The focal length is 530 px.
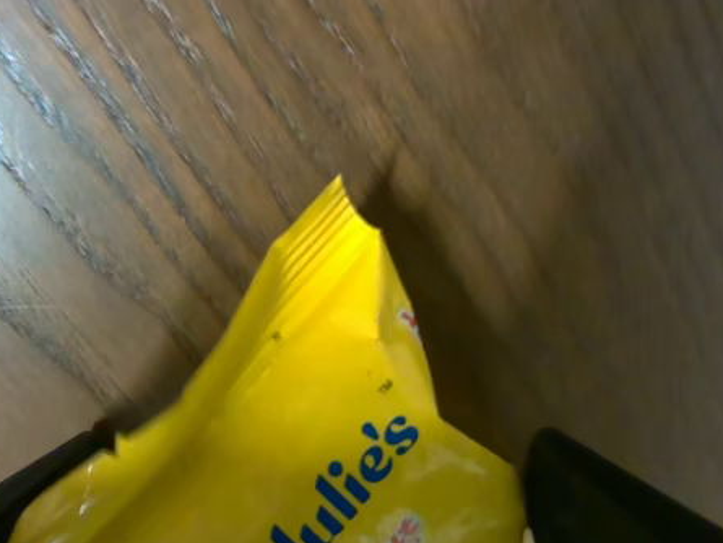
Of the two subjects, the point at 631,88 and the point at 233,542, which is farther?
the point at 631,88

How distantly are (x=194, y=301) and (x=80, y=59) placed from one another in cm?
4.1

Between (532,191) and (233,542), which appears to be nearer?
(233,542)

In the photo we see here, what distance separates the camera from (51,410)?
88mm

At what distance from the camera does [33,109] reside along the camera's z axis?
0.072m

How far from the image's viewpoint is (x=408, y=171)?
0.089 meters

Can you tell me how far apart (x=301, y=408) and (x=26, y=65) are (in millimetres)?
63

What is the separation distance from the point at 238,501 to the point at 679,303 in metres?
0.093

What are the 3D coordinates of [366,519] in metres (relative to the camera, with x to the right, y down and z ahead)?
(0.001, 0.035, 0.074)

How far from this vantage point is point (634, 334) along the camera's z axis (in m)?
0.111

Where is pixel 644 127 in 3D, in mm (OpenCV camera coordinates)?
(48, -25, 96)

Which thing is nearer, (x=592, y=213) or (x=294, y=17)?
(x=294, y=17)

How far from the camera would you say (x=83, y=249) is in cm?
8.1

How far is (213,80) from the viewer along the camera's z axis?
3.03 inches

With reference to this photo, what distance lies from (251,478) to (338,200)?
4.5 cm

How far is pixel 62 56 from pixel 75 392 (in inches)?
2.18

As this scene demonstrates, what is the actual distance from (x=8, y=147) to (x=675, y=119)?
10.9cm

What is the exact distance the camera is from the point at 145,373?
0.090 meters

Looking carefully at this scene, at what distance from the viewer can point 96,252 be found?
81 mm

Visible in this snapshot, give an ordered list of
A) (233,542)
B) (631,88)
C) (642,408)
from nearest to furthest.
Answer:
(233,542) < (631,88) < (642,408)

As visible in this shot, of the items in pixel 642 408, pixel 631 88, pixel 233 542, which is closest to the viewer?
pixel 233 542

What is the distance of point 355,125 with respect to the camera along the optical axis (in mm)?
84

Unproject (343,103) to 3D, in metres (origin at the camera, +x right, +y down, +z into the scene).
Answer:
(-0.003, -0.026, 0.083)
